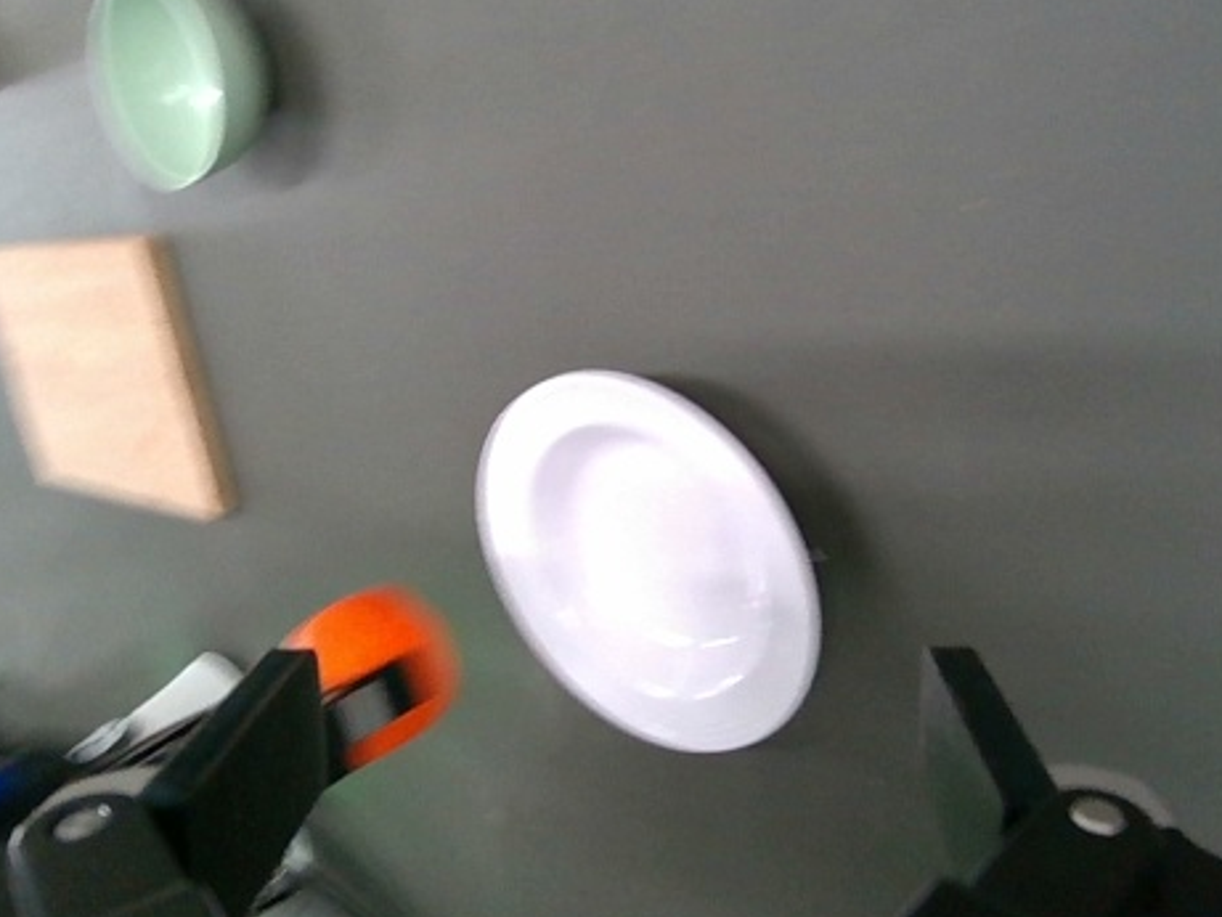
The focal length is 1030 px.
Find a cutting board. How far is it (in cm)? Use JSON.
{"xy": [88, 329], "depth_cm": 90.5}
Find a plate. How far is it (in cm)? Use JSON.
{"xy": [642, 544], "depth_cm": 57.6}
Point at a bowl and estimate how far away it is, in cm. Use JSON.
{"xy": [170, 51], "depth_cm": 67.3}
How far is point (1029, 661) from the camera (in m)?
0.465
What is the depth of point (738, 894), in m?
0.630
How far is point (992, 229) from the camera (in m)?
0.420
